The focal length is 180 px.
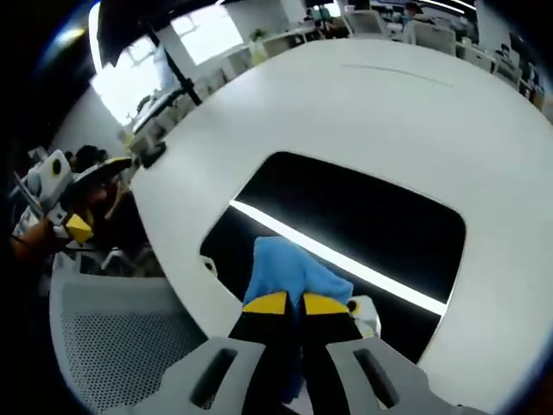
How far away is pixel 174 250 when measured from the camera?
0.203m

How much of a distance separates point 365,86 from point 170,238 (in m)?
0.421

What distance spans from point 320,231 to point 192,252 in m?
0.148

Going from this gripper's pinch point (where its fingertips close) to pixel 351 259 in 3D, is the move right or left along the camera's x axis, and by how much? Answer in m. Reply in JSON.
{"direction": "right", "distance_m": 0.039}

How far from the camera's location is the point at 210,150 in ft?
0.975

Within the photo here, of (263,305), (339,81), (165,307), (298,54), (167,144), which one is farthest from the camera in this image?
(298,54)

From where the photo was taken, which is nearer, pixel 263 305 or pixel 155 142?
pixel 263 305

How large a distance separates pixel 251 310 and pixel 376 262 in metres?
0.095

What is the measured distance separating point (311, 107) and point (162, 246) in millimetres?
317

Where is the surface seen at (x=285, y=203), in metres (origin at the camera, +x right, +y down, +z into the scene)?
(0.001, -0.007, 0.176)

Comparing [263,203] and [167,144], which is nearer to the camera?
[263,203]

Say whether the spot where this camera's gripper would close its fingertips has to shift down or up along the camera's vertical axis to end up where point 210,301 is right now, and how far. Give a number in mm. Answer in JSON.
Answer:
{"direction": "down", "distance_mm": 33}

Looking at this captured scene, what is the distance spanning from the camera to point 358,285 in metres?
0.117

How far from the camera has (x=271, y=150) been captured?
23.2 centimetres

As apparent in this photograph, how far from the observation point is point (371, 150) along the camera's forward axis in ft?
0.595

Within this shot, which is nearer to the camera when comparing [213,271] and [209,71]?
[213,271]

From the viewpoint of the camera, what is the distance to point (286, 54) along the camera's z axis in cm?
62.7

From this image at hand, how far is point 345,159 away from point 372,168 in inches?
1.28

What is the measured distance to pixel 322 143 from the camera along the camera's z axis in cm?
21.0

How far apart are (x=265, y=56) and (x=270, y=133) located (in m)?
3.902

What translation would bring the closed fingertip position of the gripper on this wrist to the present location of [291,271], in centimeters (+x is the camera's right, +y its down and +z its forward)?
(-0.7, -1.6, -1.2)

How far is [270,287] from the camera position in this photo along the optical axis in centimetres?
11.4

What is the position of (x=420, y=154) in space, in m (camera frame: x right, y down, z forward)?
(0.152, -0.064, 0.157)

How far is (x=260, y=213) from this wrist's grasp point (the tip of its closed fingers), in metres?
0.083

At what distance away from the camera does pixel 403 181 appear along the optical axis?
0.490 feet

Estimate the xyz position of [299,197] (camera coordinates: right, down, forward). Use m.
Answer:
(0.014, -0.013, 0.174)

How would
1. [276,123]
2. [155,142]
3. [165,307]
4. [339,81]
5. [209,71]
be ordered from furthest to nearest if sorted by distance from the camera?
[209,71] → [155,142] → [339,81] → [276,123] → [165,307]
